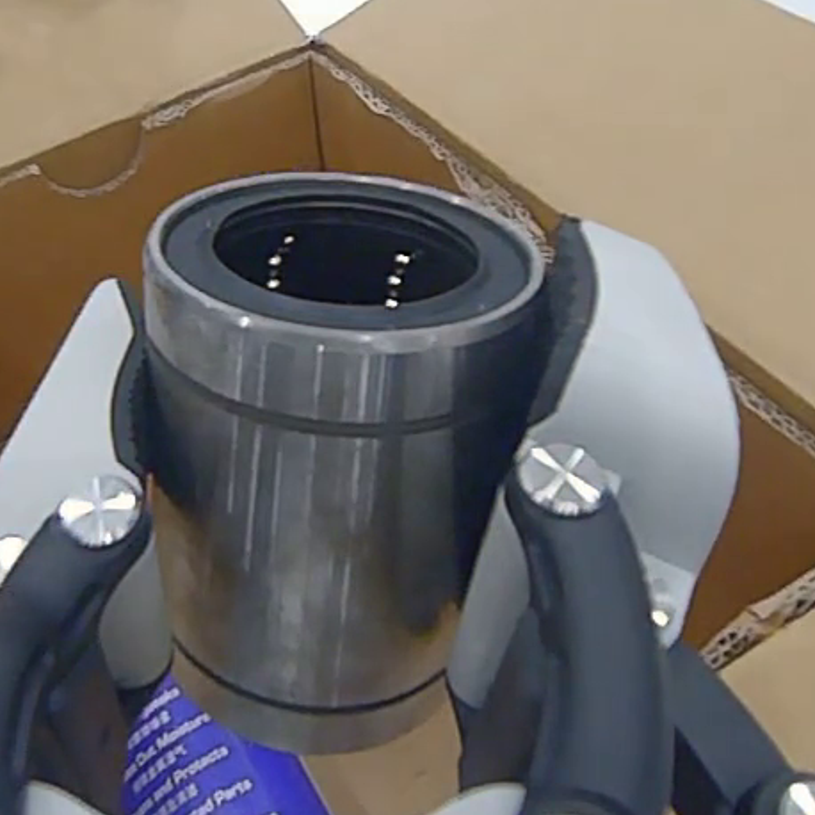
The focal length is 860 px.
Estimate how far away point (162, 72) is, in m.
0.38
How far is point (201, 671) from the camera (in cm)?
11.7
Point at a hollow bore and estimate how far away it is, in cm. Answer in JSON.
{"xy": [312, 527], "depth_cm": 10.0}
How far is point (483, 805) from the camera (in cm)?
6.2
